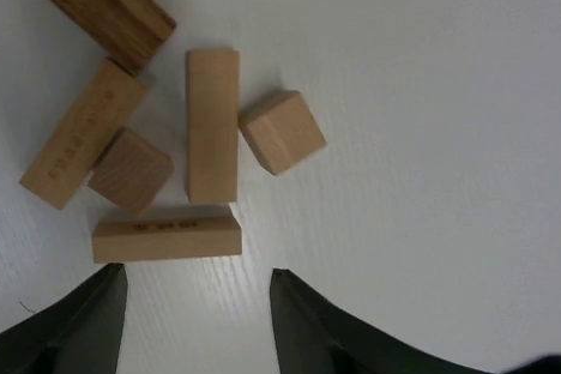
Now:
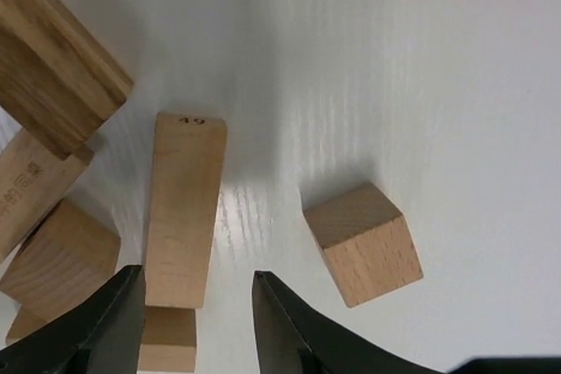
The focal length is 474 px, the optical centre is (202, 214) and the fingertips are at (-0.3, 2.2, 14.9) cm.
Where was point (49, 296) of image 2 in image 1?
[128, 187]
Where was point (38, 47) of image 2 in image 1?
out of view
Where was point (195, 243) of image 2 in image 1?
[225, 145]
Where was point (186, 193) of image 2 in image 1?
[215, 104]
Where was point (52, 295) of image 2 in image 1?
[130, 186]
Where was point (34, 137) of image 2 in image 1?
[112, 62]
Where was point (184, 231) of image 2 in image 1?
[216, 136]
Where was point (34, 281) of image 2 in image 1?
[116, 175]
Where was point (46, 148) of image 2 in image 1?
[120, 69]
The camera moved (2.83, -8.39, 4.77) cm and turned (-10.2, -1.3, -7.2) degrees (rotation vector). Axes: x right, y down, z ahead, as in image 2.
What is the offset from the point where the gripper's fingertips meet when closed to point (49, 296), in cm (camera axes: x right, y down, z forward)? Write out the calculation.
Same point in image 1: (128, 187)
Lens distortion: small
Without the rotation = (128, 187) rotated by (10.2, 1.3, 7.2) degrees = (147, 92)
Disparity in y = 92 − 296 = -204 px
Pixels from centre = 92 − 214 = -122 px
Depth = (focal length × move down − pixels from centre × move ahead) ÷ disparity = (474 × (-8.39) − (-122) × 4.77) ÷ (-204) = (-3976.86 − (-581.94)) ÷ (-204) = -3394.92 ÷ (-204) = 16.6 cm
Right of the camera = (x − centre x) × depth ÷ focal length = (49 − 202) × 16.6 ÷ 474 = -5.4 cm
Down from the camera = (y − centre y) × depth ÷ focal length = (296 − 214) × 16.6 ÷ 474 = 2.9 cm
From the fingertips = (right, down, depth) − fingertips = (-5.4, 2.9, 16.6) − (-0.3, 2.2, 14.9) = (-5.1, 0.7, 1.7) cm
Would closing now pinch that exact spot? no
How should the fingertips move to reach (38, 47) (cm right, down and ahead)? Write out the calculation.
Same point in image 1: out of view, so can't triangulate
Estimated depth ≈ 13.1 cm
Right of the camera = (x − centre x) × depth ÷ focal length = (38 − 202) × 13.1 ÷ 474 = -4.5 cm
Down from the camera = (y − centre y) × depth ÷ focal length = (47 − 214) × 13.1 ÷ 474 = -4.6 cm
From the fingertips = (right, down, depth) − fingertips = (-4.5, -4.6, 13.1) − (-0.3, 2.2, 14.9) = (-4.2, -6.8, -1.8) cm
Would closing now pinch that exact spot? no
